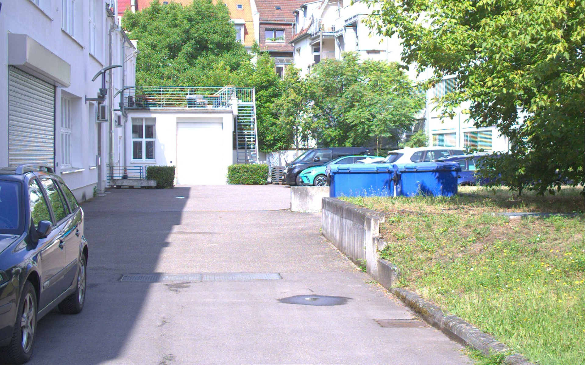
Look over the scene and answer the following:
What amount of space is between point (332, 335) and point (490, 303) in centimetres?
180

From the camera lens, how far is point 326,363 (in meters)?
8.24

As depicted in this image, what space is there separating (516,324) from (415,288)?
3.18 m

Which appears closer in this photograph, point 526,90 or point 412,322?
point 412,322

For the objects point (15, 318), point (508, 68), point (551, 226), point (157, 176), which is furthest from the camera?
point (157, 176)

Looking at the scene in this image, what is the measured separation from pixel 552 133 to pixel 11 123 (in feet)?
32.5

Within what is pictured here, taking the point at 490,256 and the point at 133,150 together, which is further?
the point at 133,150

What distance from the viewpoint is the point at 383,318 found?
1091 cm

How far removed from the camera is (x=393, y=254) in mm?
13556

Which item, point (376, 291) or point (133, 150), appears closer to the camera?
point (376, 291)

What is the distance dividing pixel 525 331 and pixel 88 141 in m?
24.7

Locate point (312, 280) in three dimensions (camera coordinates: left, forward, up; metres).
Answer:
(-0.29, 14.00, -1.36)

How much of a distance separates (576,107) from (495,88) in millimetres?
1604

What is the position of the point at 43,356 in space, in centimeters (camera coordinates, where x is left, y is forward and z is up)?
(193, 815, -138)

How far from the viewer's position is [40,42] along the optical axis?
19.9 m

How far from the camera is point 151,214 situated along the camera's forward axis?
26.3m

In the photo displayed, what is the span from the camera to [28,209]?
10.8 meters

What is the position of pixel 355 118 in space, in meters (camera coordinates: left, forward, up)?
(-3.85, 62.25, 3.59)

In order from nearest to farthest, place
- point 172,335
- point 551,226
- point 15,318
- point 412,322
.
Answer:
point 15,318 → point 172,335 → point 412,322 → point 551,226

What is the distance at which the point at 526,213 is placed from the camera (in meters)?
15.4

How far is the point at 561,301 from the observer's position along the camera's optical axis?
10374 mm

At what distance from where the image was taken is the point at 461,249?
13.2 meters

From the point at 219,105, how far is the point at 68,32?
40.4 meters
